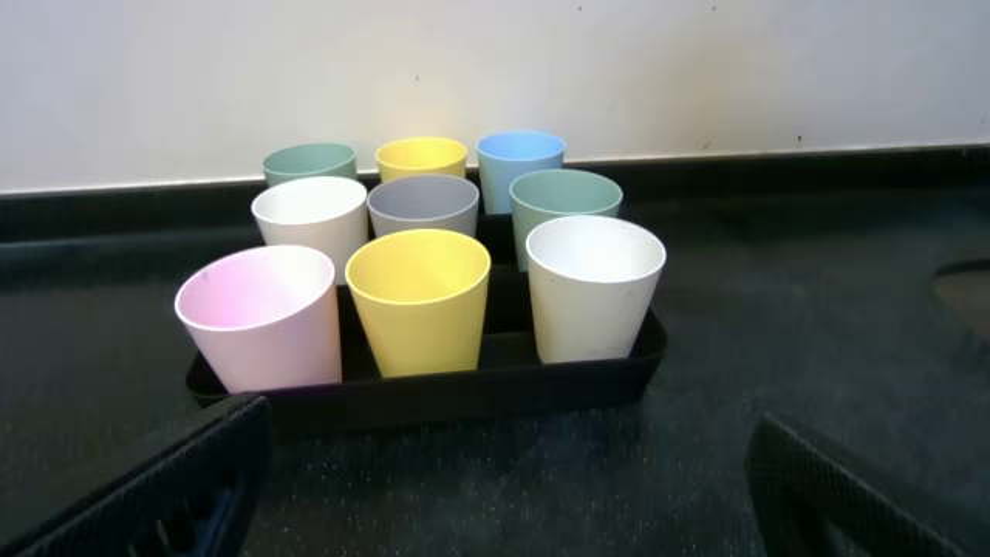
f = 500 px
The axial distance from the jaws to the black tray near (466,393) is 14.0 centimetres.
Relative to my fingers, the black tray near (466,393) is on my left.
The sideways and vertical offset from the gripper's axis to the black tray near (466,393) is 1.9 centimetres left and 9.9 centimetres down.
